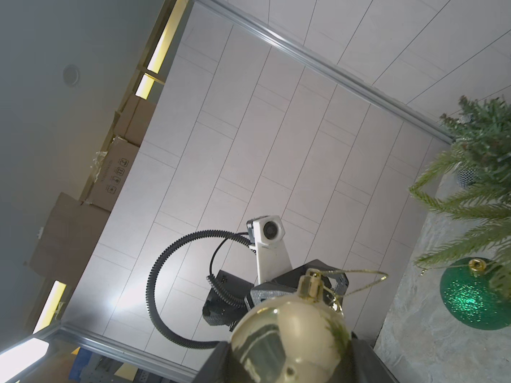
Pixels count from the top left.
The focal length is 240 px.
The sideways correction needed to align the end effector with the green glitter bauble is 6.0 inches right.
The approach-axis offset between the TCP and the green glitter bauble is 3.4 inches.
